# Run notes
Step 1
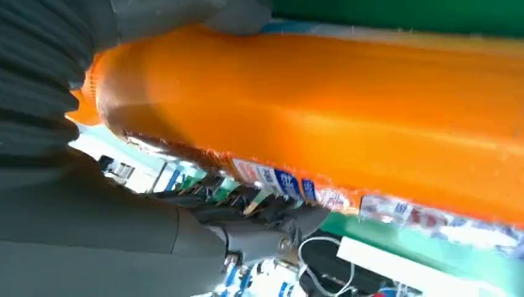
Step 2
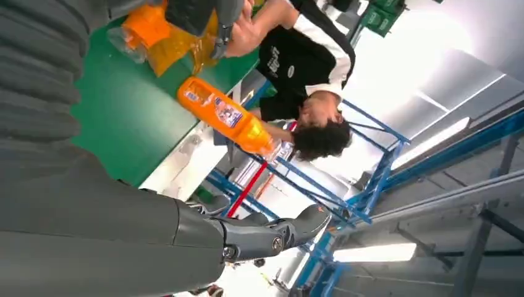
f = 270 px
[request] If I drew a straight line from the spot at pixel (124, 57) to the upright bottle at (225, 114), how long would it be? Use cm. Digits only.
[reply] 25.9
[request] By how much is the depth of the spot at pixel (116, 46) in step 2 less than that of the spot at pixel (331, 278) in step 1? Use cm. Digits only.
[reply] 20.0
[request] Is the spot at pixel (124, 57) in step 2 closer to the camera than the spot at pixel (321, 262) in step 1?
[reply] Yes
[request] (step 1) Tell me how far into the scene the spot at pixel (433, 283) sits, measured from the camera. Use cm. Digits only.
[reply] 53.8
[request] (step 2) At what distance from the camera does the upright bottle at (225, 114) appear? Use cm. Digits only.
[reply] 67.2
